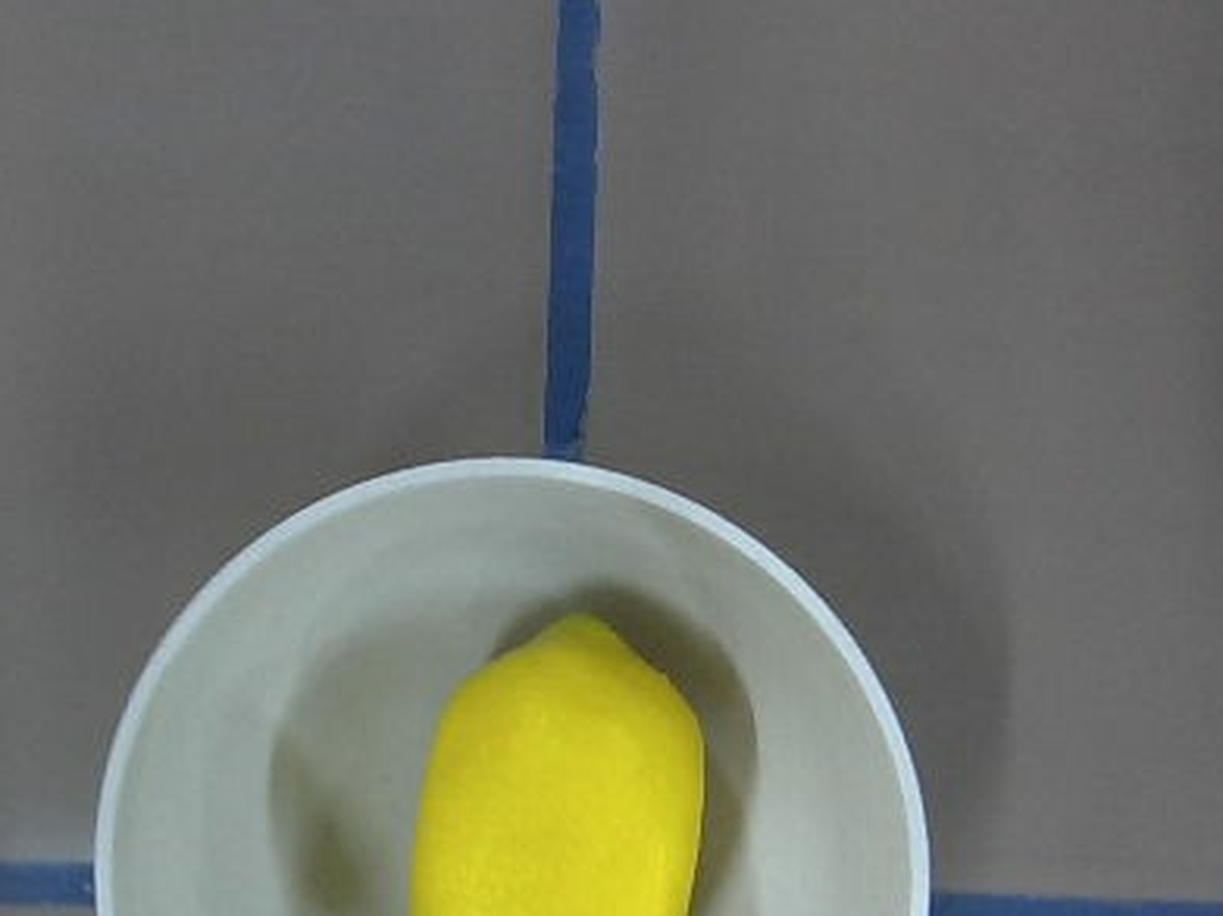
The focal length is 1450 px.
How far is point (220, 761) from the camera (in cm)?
29.4
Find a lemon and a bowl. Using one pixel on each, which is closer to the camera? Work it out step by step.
Lemon: at (561, 817), depth ≈ 27.1 cm
Bowl: at (283, 714), depth ≈ 30.8 cm
Depths: 27.1 < 30.8
Closer to the camera: lemon
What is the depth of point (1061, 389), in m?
0.32
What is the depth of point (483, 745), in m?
0.28
